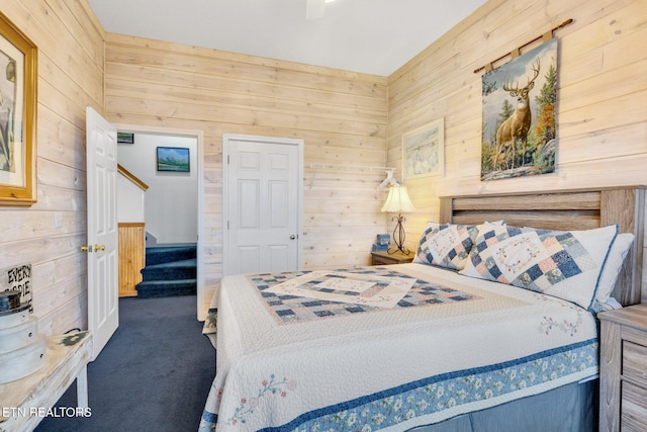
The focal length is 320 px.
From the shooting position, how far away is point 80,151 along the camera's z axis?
2689mm

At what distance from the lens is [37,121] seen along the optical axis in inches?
77.0

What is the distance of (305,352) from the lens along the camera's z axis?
43.9 inches

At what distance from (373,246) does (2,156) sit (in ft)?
11.0

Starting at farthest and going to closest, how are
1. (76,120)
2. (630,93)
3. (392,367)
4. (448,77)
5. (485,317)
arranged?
(448,77) > (76,120) > (630,93) > (485,317) > (392,367)

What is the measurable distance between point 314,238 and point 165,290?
85.7 inches

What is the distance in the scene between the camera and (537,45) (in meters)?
2.24

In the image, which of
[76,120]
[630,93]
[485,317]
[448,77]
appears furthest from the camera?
[448,77]

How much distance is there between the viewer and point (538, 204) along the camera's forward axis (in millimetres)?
2174

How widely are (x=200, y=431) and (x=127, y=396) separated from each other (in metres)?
1.43

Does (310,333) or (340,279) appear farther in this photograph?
(340,279)

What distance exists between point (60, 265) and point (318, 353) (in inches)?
85.7

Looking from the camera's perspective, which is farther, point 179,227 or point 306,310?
point 179,227

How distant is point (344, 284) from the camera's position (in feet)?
6.66

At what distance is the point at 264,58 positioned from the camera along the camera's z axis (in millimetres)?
3590

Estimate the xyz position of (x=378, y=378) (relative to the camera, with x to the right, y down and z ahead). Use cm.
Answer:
(20, 59, 118)

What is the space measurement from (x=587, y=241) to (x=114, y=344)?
3.52 metres

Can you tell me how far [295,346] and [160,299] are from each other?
3.70m

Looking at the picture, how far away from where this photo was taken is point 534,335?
1.43 m

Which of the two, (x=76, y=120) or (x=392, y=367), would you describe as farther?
(x=76, y=120)

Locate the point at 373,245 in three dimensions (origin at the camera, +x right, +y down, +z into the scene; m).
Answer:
(0.63, 0.37, 4.05)

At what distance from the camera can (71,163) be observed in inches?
98.8

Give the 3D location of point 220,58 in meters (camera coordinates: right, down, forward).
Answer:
(-1.09, -1.68, 3.46)
